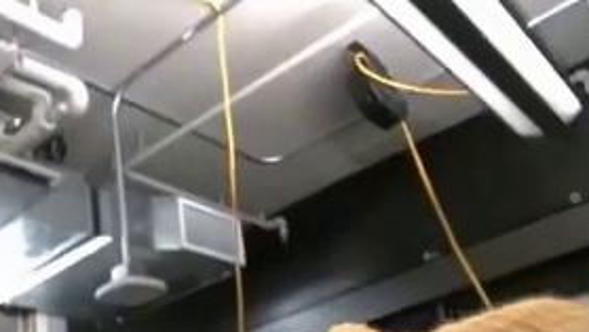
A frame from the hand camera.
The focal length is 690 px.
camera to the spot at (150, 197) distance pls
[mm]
3063
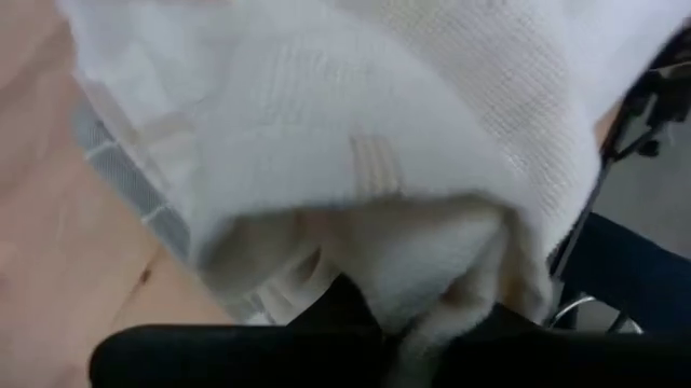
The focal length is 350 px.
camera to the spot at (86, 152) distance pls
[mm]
165
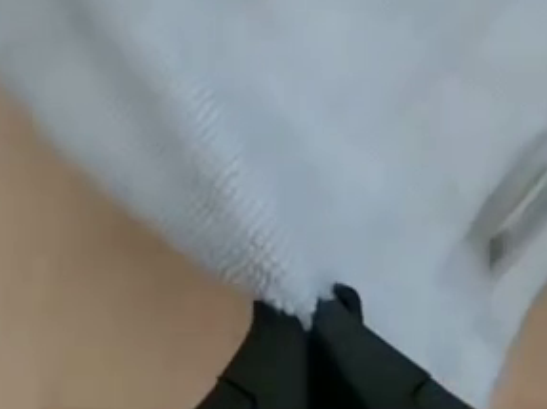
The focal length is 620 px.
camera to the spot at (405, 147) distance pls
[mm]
226
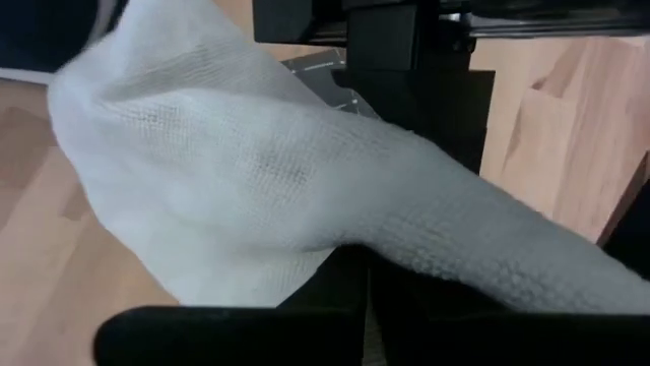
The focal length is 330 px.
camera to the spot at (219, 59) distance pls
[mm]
127
